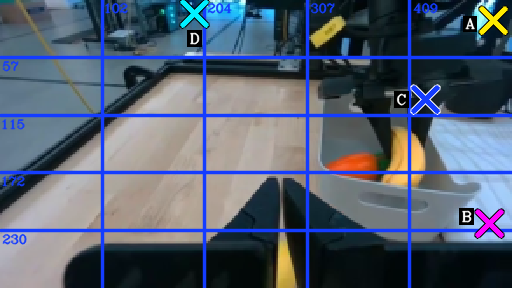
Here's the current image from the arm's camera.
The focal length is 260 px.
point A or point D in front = point A
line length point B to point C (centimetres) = 14.2
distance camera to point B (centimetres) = 26.3
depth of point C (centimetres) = 28.1
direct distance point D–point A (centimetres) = 553.1
